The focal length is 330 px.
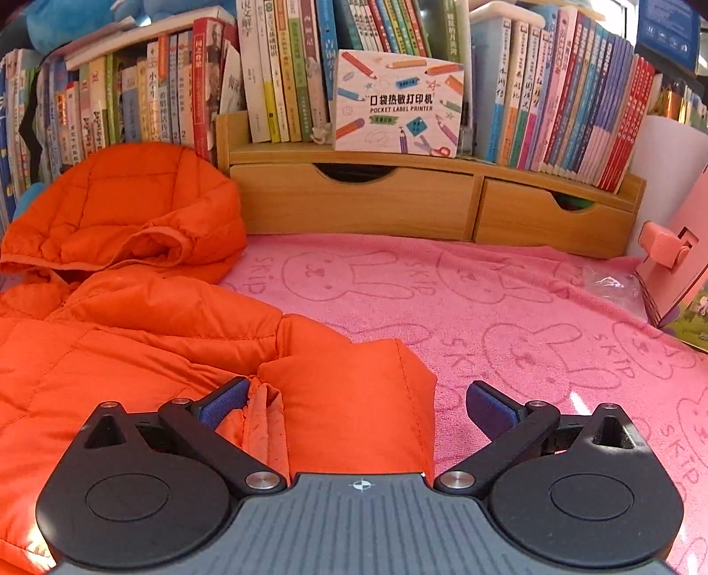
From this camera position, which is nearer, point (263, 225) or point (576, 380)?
point (576, 380)

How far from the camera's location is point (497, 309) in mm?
246

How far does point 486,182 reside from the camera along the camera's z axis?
0.974 ft

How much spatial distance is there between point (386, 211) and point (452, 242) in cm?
7.6

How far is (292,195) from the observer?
29.1 centimetres

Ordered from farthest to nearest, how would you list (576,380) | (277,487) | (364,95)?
(364,95) > (576,380) > (277,487)

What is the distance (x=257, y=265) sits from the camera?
0.274 m

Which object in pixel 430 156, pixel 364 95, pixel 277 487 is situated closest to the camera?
pixel 277 487

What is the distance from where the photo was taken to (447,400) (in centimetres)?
17.3

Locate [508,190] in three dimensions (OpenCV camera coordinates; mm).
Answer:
(148, -115, 300)

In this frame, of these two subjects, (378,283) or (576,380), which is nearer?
(576,380)

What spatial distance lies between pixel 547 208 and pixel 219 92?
14.08 inches

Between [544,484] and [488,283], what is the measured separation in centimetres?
24.5

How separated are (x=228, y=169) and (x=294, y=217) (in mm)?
81

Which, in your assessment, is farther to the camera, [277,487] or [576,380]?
[576,380]

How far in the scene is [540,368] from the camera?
0.644 ft

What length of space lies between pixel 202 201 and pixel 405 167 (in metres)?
0.181

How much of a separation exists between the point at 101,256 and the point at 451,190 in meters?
0.322

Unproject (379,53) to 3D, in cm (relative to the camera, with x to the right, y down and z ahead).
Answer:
(1.5, -21.7, 22.7)

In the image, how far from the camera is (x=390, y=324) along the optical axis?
0.225 metres

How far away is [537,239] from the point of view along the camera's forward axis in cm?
32.9

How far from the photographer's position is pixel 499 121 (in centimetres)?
28.9

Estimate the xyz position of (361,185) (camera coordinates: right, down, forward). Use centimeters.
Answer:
(-0.1, -10.9, 29.2)
